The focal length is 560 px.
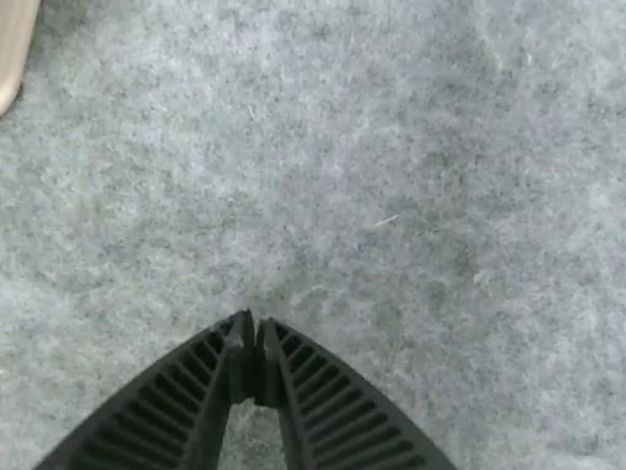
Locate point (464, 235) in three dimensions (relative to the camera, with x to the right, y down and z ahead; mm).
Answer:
(44, 0, 164)

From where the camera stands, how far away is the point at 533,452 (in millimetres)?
158

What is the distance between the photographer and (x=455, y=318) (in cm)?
15.9

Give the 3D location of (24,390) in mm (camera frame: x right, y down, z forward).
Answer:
(-71, 38, 136)

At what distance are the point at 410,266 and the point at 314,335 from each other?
34mm

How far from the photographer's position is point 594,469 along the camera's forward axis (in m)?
0.161

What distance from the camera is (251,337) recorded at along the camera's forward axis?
0.423 feet

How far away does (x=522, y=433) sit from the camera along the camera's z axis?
158 mm

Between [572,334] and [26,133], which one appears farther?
[572,334]

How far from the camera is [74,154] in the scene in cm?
14.6

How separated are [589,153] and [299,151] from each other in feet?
0.298

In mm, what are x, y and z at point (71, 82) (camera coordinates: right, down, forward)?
(-65, -41, 149)

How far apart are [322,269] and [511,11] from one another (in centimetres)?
10.0

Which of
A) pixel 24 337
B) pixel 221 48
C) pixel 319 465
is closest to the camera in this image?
pixel 319 465

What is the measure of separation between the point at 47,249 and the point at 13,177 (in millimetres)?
21

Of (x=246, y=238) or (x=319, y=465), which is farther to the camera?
(x=246, y=238)

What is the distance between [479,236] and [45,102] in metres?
0.126

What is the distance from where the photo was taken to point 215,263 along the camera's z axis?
0.149 metres

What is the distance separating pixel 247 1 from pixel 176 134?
0.145 feet

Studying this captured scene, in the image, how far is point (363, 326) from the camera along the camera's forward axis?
0.504ft

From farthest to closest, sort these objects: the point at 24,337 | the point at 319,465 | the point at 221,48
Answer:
the point at 221,48, the point at 24,337, the point at 319,465

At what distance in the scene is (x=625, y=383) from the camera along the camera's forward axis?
16.7 centimetres

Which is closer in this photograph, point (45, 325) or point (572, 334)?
point (45, 325)
